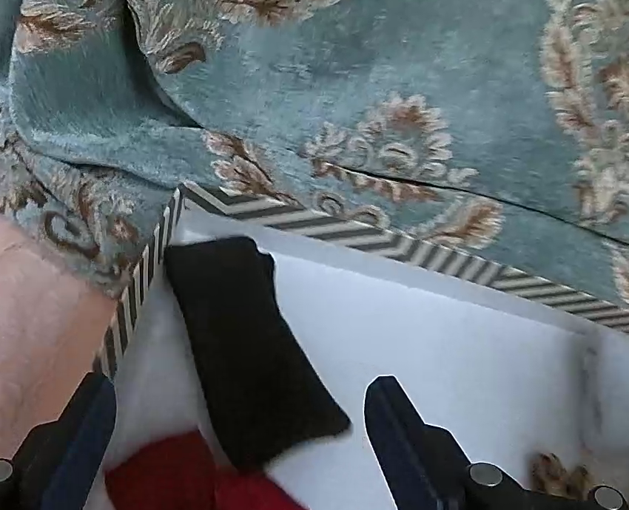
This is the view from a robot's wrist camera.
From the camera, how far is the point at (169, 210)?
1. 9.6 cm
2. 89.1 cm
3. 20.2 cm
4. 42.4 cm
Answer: 3
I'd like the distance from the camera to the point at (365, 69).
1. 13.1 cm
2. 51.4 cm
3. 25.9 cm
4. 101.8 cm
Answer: 3
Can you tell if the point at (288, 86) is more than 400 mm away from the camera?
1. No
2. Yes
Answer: 1
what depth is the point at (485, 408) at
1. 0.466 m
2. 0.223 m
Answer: 2
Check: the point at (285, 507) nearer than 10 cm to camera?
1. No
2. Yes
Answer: 1
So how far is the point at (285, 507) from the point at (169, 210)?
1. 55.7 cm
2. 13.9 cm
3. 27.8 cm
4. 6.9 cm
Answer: 2
